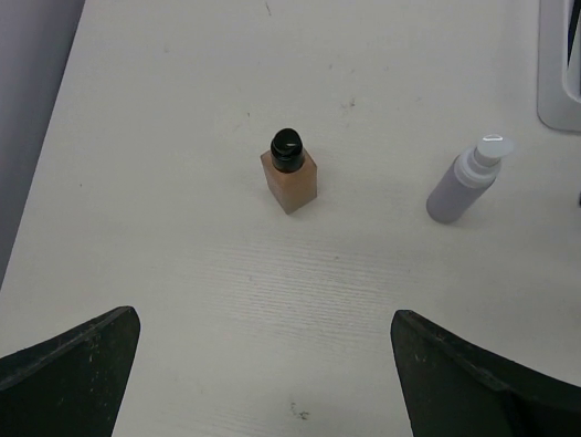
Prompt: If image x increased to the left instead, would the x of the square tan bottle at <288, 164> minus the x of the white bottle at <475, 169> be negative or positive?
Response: positive

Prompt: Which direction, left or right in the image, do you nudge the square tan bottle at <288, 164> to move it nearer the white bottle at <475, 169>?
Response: right

